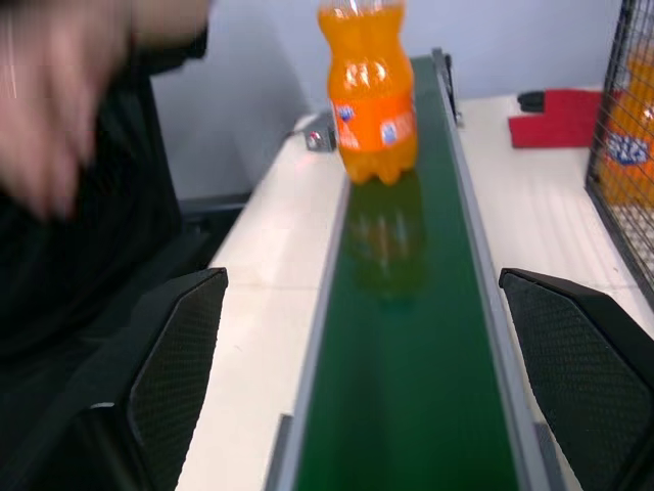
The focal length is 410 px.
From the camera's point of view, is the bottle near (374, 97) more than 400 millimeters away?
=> No.
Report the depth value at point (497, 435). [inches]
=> Approximately 5.7 inches.
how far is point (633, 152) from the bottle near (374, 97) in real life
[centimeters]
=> Approximately 20.6 centimeters.
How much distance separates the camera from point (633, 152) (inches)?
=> Approximately 12.1 inches.
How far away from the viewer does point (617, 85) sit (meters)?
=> Approximately 0.308 meters.
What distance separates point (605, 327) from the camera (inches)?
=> Approximately 2.6 inches.
